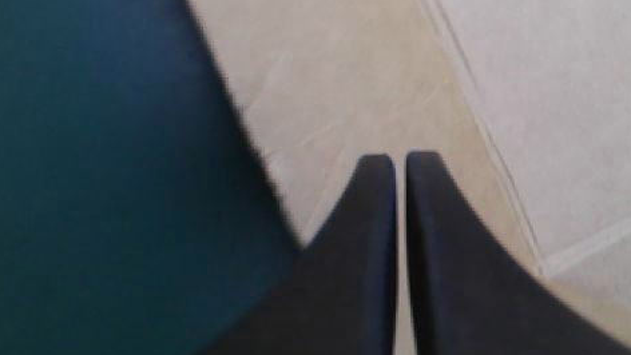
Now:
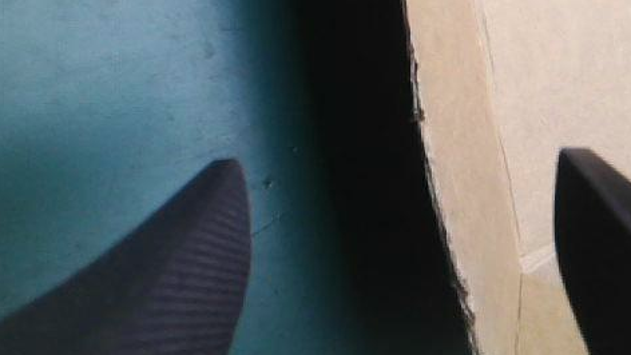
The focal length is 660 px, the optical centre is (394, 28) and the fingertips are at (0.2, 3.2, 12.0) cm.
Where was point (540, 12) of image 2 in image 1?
out of view
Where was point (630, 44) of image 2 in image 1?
out of view
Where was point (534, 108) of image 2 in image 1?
[533, 99]
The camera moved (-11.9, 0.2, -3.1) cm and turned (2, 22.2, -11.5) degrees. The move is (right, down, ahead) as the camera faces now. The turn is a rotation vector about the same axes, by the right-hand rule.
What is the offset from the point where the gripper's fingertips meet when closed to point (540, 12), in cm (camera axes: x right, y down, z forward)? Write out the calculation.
Same point in image 1: out of view, so can't triangulate
Estimated depth ~ 30.4 cm
Right of the camera = (x - centre x) * depth / focal length = (540 - 394) * 30.4 / 660 = 6.7 cm
Down from the camera = (y - centre y) * depth / focal length = (12 - 28) * 30.4 / 660 = -0.7 cm
Offset = (right, down, depth) - fingertips = (6.7, -0.7, 30.4) - (0.2, 3.2, 12.0) = (6.5, -3.9, 18.4) cm
Between the fingers? no
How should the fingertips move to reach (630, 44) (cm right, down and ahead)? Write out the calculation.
Same point in image 1: out of view, so can't triangulate
Estimated depth ~ 34.4 cm
Right of the camera = (x - centre x) * depth / focal length = (630 - 394) * 34.4 / 660 = 12.3 cm
Down from the camera = (y - centre y) * depth / focal length = (44 - 28) * 34.4 / 660 = 0.8 cm
Offset = (right, down, depth) - fingertips = (12.3, 0.8, 34.4) - (0.2, 3.2, 12.0) = (12.1, -2.4, 22.4) cm
Between the fingers? no
